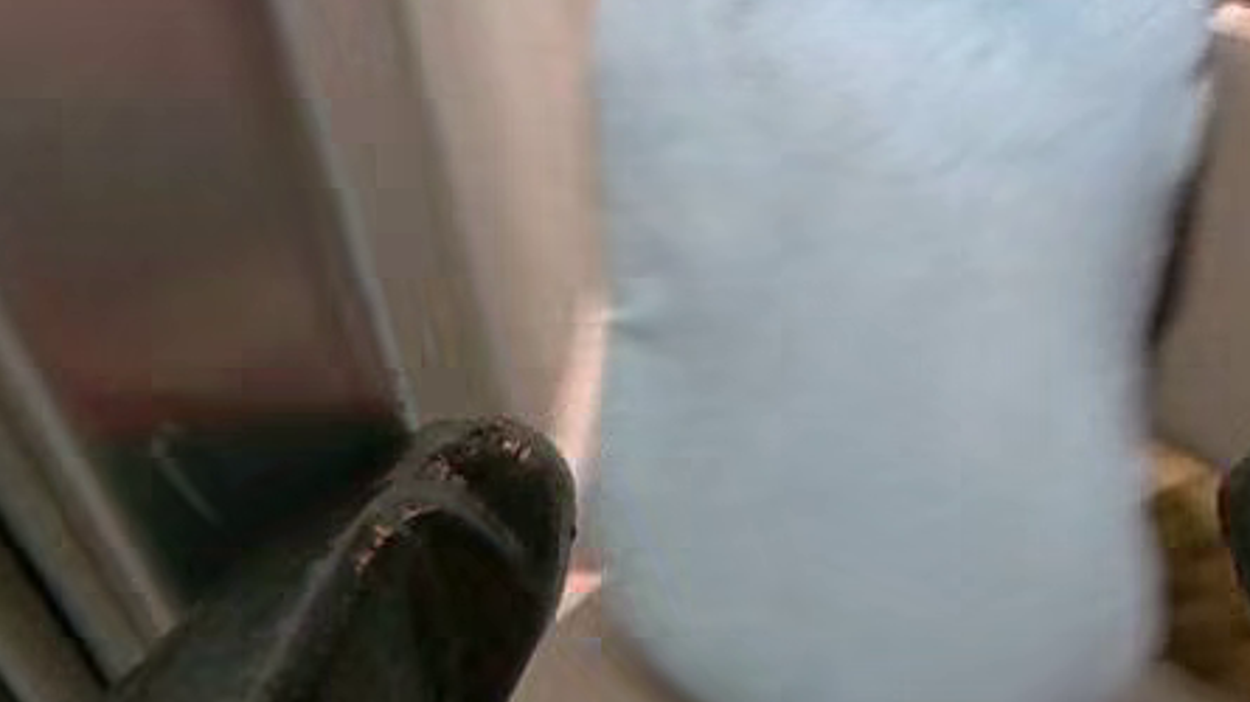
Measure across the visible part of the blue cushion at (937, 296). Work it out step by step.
Actual size: about 23.7 cm
Opposite edges: (608, 296), (1158, 296)
Size in the image = 1158 - 608 = 550 px
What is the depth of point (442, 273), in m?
0.827
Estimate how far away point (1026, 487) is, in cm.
43.5
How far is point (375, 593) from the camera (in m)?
0.070
